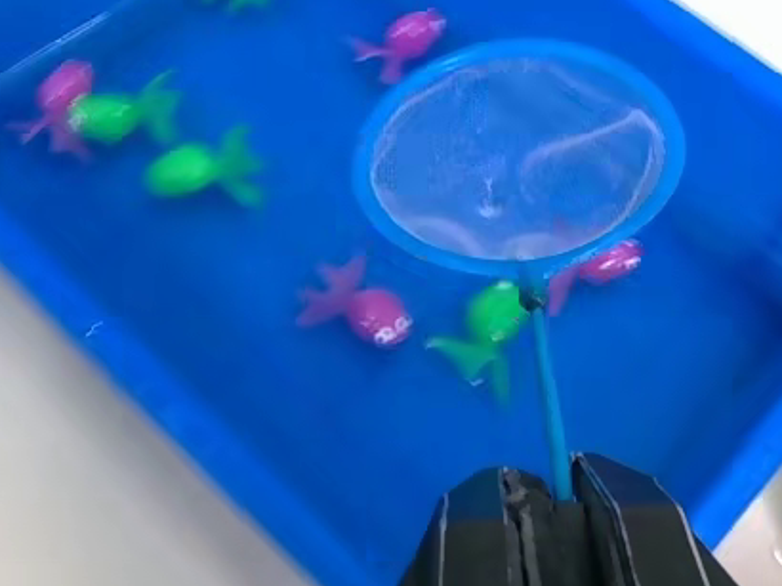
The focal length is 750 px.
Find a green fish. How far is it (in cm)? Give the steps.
Position in the image: (189, 168)
Edge pixels: (151, 166), (260, 166)
Size in pixels = 260 - 151 = 109 px
True size ≈ 3.6 cm
Depth = focal length × true size / size in pixels = 750 × 3.6 / 109 = 24.8 cm
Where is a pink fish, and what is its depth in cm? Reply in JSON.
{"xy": [609, 270], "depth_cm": 24.7}
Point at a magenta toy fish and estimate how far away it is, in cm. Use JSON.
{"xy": [376, 313], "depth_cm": 23.7}
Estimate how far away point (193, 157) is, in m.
0.254
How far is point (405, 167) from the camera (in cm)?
17.7
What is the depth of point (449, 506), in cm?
7.6
